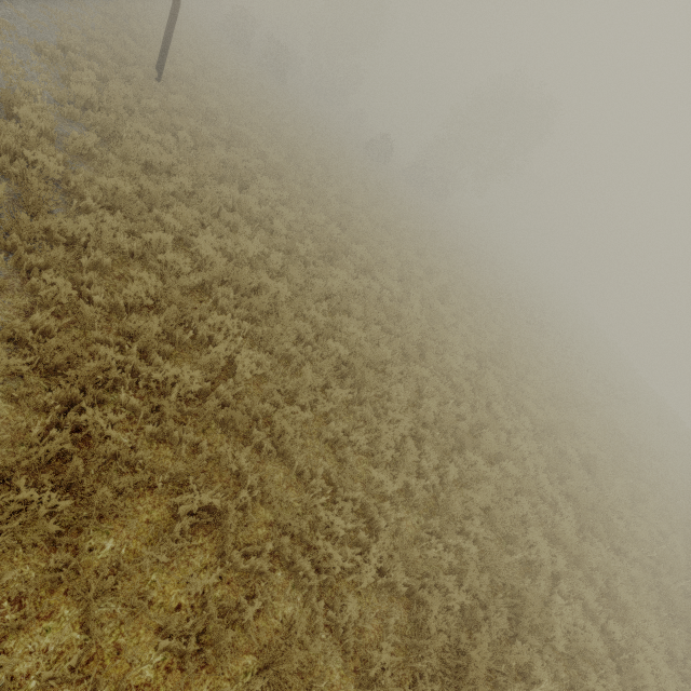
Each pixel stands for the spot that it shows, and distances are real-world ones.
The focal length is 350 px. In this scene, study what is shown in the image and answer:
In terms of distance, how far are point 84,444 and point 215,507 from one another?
179 cm

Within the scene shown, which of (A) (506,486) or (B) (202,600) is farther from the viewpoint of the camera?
(A) (506,486)

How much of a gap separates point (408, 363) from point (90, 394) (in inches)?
293

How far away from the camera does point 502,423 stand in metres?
10.5

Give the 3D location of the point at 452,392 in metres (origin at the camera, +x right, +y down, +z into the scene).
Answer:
(3.20, 1.40, 10.30)

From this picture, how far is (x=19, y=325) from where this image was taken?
452 cm

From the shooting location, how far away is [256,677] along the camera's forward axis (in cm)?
357

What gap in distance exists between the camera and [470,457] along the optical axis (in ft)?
26.4

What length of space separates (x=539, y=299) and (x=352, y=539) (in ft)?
105

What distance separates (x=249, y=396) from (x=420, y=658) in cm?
444

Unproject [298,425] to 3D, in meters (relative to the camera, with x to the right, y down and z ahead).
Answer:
(-0.81, 1.39, 5.95)

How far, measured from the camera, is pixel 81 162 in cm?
799

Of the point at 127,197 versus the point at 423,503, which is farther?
the point at 127,197

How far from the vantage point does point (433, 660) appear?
429 centimetres

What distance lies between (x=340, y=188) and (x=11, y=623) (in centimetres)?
1963

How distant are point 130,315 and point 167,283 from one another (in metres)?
1.04

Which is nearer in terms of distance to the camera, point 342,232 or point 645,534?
point 645,534

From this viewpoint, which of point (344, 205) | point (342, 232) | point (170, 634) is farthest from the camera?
point (344, 205)

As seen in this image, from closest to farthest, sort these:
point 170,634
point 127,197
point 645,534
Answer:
point 170,634
point 127,197
point 645,534

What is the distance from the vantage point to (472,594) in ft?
19.2

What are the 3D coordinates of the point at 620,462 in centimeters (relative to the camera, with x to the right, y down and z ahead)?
(1094, 466, 1375)

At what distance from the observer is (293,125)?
22781mm
